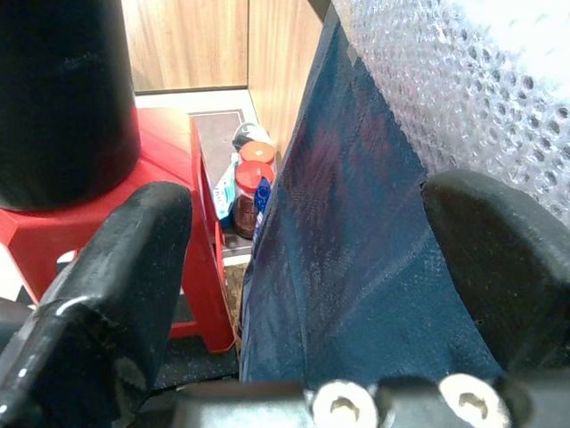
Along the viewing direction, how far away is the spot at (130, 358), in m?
0.061 metres.
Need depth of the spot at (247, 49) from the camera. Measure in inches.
52.1 inches.
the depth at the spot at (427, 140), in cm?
16.4 centimetres.
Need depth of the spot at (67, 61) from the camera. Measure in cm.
33.8 centimetres.
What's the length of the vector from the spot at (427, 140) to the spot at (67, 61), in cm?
34.0 centimetres.
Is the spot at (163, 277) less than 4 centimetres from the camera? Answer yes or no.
No.
